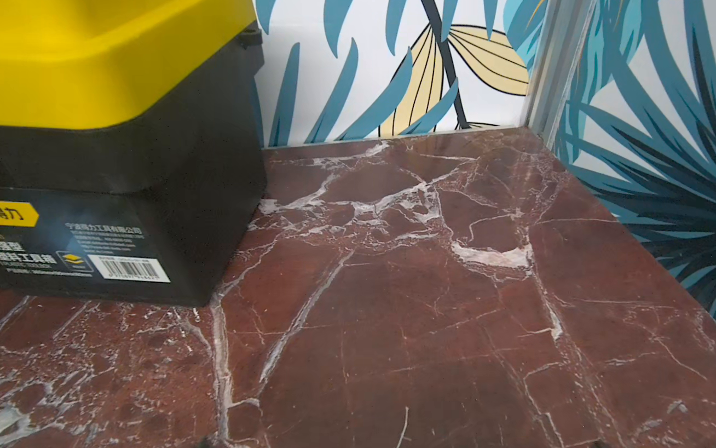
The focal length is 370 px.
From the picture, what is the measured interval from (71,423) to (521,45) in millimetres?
507

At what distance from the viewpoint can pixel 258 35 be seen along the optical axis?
0.861 ft

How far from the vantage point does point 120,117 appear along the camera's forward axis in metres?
0.164

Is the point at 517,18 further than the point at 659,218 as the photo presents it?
Yes

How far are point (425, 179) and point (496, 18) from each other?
19.7 cm

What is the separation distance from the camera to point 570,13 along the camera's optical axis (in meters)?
0.397

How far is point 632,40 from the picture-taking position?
0.336 m

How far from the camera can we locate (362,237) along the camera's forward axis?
1.009 ft

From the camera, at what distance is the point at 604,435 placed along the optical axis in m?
0.181

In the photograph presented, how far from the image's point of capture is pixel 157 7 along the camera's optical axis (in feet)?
0.630

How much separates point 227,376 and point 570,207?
1.015ft

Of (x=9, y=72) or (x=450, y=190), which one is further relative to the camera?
(x=450, y=190)

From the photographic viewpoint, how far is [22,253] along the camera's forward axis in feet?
0.789

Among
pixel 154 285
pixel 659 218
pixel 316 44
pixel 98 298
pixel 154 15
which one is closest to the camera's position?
pixel 154 15

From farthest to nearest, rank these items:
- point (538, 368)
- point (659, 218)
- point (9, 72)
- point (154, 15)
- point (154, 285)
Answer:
point (659, 218) > point (154, 285) > point (538, 368) > point (154, 15) > point (9, 72)

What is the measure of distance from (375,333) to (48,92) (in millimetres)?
188

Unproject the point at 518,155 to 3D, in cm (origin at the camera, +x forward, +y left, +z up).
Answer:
(39.6, -17.8, 7.0)

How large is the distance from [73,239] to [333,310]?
5.96 inches

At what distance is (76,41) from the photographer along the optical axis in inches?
6.21

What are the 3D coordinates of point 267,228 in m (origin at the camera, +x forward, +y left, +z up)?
(0.321, 0.073, -0.005)

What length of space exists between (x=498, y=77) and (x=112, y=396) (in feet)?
1.524

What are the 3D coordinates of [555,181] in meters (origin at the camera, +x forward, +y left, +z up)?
(0.358, -0.202, 0.040)
